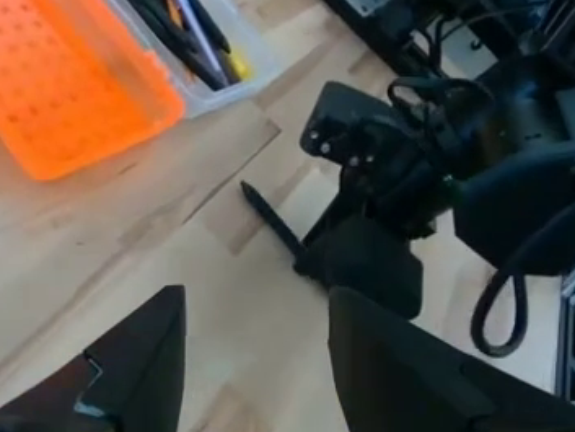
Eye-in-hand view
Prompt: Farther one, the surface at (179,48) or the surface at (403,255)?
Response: The surface at (179,48).

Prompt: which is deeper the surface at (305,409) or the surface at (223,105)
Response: The surface at (223,105).

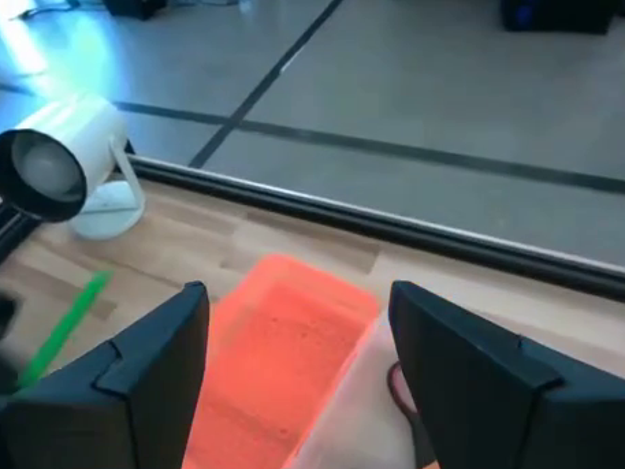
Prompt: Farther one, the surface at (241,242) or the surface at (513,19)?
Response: The surface at (513,19).

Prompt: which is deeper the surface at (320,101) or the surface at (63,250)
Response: The surface at (320,101).

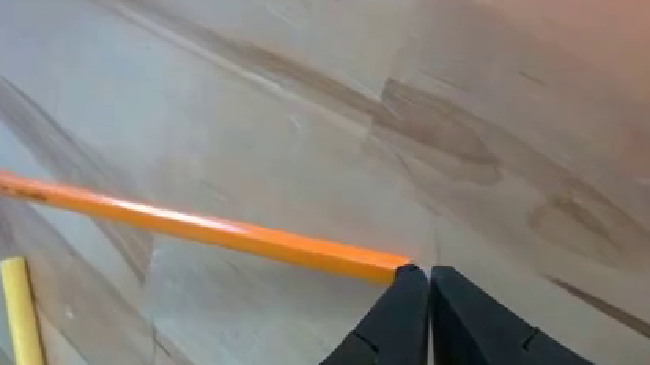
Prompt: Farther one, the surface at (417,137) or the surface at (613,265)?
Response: The surface at (417,137).

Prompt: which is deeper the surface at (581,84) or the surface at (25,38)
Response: The surface at (25,38).

